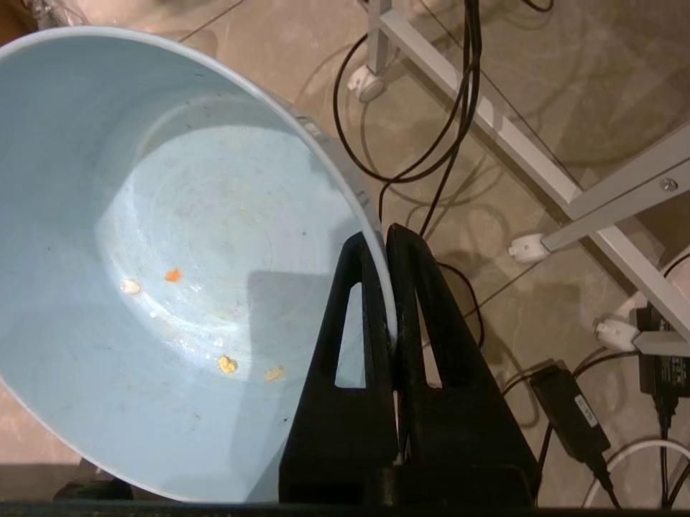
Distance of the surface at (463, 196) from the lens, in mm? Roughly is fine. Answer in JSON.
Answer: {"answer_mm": 673}
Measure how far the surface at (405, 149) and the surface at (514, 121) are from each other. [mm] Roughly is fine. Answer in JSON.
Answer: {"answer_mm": 170}
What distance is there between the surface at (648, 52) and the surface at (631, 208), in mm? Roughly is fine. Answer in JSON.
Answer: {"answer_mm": 446}
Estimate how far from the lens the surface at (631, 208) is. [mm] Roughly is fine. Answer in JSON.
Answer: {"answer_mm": 417}
